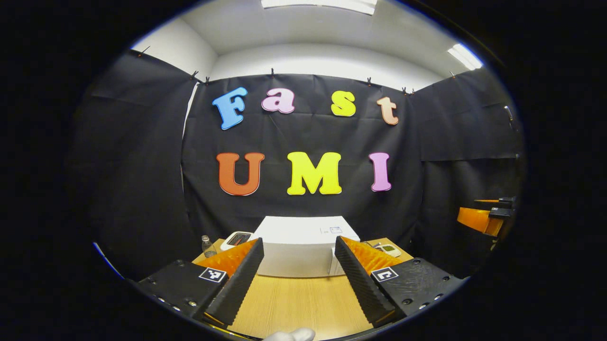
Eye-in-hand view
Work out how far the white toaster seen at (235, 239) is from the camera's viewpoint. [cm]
The depth is 56.2 cm.

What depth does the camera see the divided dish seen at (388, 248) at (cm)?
Maybe 62.6 cm.

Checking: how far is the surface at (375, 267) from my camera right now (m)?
About 0.073 m from the camera.

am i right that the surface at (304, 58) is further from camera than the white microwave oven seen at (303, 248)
Yep.

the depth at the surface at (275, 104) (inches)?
That's 34.6 in.

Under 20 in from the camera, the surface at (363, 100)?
Nope.

